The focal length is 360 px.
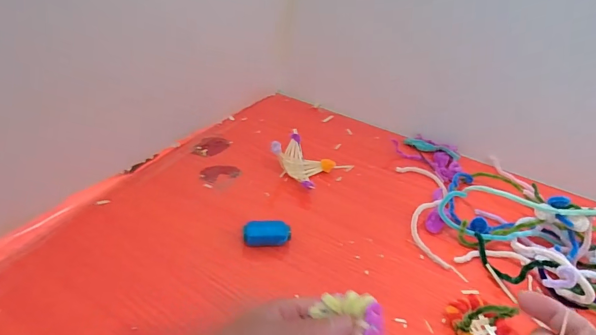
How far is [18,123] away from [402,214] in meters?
0.520

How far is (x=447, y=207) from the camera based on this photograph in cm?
49.5

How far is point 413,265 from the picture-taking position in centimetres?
42.3

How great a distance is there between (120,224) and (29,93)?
0.237 meters

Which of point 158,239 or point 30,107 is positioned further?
point 30,107

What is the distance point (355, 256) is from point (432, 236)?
0.112 meters

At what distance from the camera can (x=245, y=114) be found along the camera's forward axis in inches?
25.80

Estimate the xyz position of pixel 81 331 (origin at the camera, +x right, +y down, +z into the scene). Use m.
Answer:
(-0.189, 0.143, 0.323)

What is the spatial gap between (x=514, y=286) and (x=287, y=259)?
0.835ft

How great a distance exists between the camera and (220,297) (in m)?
0.377

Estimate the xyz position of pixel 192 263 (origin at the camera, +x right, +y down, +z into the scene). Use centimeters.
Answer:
(-11.5, 10.5, 40.1)

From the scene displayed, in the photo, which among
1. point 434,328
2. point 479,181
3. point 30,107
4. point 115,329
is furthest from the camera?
point 479,181

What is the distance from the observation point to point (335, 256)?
16.66 inches

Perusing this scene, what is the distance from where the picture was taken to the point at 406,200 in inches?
20.02

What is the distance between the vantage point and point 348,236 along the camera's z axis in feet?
1.474

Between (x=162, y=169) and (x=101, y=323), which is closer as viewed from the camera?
(x=101, y=323)

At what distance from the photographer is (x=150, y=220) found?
436 millimetres

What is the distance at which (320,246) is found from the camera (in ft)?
1.423

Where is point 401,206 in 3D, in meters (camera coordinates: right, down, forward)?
(0.142, 0.054, 0.498)

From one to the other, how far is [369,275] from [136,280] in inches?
9.59

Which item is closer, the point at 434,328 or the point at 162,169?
the point at 434,328

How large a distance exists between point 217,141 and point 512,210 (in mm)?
462

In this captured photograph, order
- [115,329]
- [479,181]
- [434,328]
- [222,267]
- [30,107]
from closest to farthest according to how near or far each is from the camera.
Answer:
[115,329] → [434,328] → [222,267] → [30,107] → [479,181]
